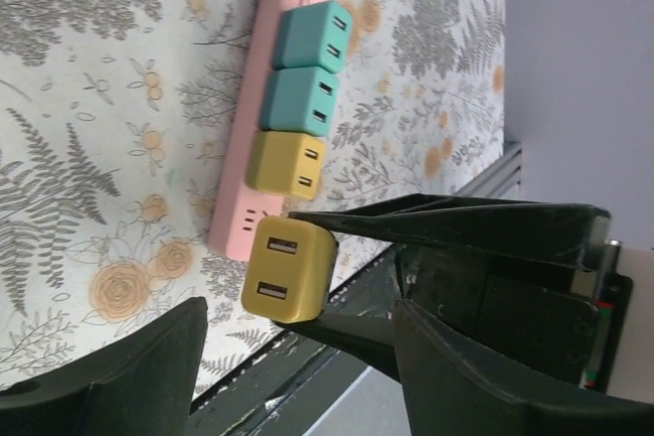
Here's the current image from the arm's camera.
### If a second camera were placed far out along the first camera's view direction, facing back at it, which object would it see as more distant, the pink power strip seen at <246, 205> or the yellow plug seen at <293, 252>?
the yellow plug

### Suppose both were swapped for identical balls at the same spots. Which ball would appear larger, the pink power strip seen at <246, 205> or the yellow plug seen at <293, 252>?
the yellow plug

